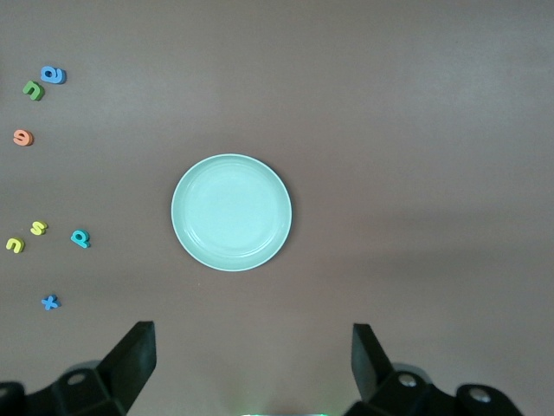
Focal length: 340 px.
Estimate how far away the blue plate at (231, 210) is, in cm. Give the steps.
Real size ≈ 19.9 cm
Opposite edges: (171, 212), (291, 212)
Apparent size = 291 − 171 = 120 px
Depth = focal length × real size / apparent size = 340 × 19.9 / 120 = 56.4 cm
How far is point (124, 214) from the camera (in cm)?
58.5
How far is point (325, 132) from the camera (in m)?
0.550
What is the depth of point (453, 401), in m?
0.101
